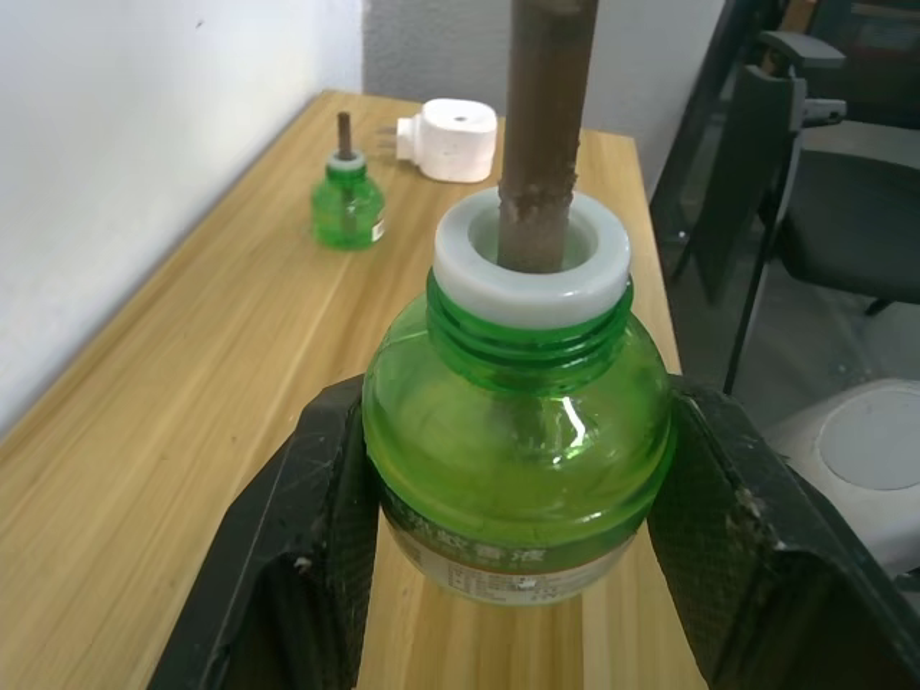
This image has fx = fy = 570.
> Do you know how wide the small green bottle is, in millimetres?
About 41 millimetres.
> The white heater less wide than 150 millimetres? Yes or no?
Yes.
